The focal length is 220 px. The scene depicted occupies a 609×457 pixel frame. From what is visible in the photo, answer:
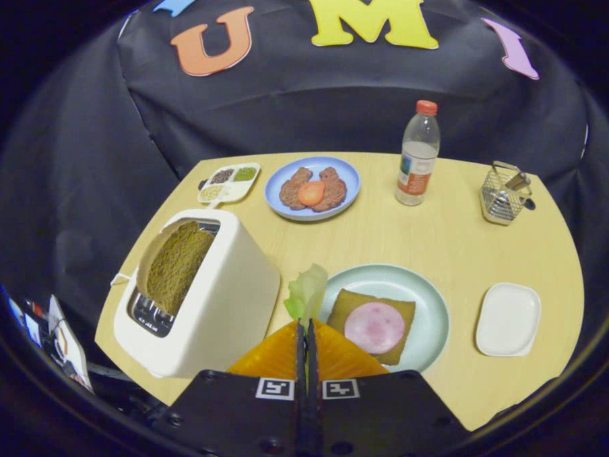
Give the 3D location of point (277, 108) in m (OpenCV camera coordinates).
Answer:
(-0.089, -0.429, 0.578)

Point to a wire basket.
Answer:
[504, 195]

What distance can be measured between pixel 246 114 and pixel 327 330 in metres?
0.726

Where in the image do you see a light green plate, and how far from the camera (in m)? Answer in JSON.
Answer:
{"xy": [428, 297], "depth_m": 0.251}

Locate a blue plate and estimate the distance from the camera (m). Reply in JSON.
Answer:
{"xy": [286, 172], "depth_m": 0.501}

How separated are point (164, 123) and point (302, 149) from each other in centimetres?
59.0

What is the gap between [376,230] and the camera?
373 mm

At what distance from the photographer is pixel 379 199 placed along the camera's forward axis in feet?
1.400

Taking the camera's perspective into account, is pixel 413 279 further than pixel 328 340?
Yes

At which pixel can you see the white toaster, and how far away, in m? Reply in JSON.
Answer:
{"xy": [211, 297], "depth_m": 0.173}

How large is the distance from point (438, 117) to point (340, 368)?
0.716 metres

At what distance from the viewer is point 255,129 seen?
0.649 metres

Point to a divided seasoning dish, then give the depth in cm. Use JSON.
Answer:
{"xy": [229, 181], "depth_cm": 52.0}

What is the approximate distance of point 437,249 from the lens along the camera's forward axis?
0.319 meters

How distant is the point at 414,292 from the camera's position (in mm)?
265

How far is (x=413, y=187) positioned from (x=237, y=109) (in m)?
0.605

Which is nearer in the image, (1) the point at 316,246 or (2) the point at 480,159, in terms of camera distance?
(1) the point at 316,246

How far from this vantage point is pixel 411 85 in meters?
0.417

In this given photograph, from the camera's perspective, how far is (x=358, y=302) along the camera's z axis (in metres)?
0.261

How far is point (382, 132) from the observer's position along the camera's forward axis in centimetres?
58.1

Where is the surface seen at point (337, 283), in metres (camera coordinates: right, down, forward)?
(0.046, 0.089, 0.296)

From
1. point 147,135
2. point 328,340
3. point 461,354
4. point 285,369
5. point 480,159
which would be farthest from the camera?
point 147,135

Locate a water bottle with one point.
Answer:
[417, 154]
